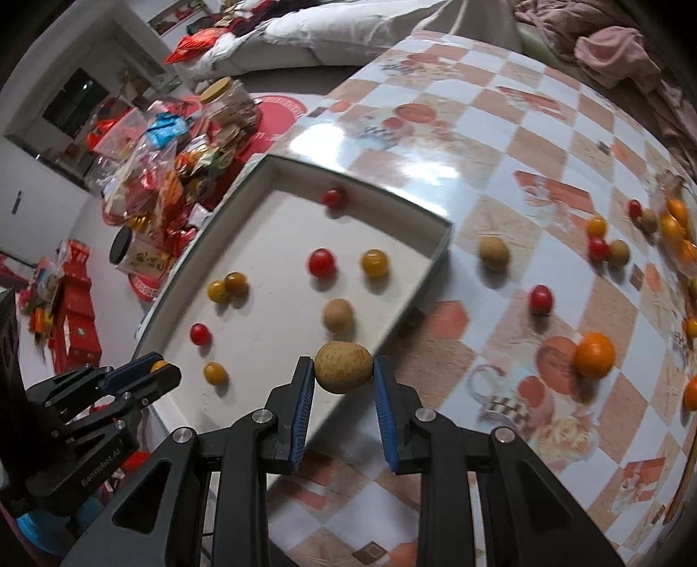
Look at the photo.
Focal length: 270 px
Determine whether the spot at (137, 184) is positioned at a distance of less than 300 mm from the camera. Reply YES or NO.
NO

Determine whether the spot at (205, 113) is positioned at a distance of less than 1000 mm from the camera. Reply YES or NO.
YES

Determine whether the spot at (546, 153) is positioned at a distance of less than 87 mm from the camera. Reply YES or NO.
NO

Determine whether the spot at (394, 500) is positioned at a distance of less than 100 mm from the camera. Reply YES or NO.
NO

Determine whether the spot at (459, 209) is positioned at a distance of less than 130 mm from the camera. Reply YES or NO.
NO

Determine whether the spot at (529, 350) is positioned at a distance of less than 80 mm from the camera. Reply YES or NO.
NO

